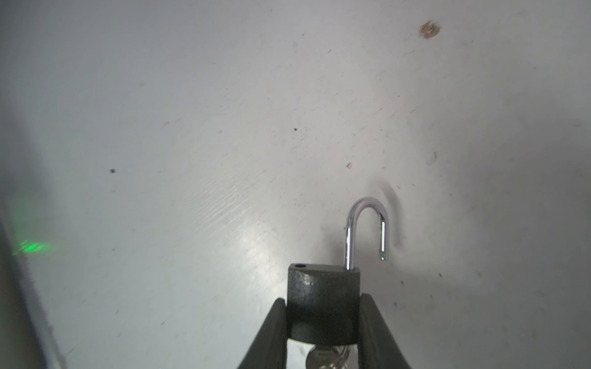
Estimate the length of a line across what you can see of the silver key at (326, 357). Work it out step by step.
Actual span ≈ 1.7 cm
Endpoints: (306, 357), (348, 357)
Span in the image = 348 - 306 = 42 px
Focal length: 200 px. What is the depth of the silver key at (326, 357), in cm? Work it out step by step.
Distance = focal length × actual span / span in the image = 200 × 1.7 / 42 = 8.1 cm
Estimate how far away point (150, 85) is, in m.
0.148
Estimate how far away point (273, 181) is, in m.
0.130
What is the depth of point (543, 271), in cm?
10.7
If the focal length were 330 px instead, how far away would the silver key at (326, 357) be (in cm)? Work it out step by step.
Distance = focal length × actual span / span in the image = 330 × 1.7 / 42 = 13.4 cm
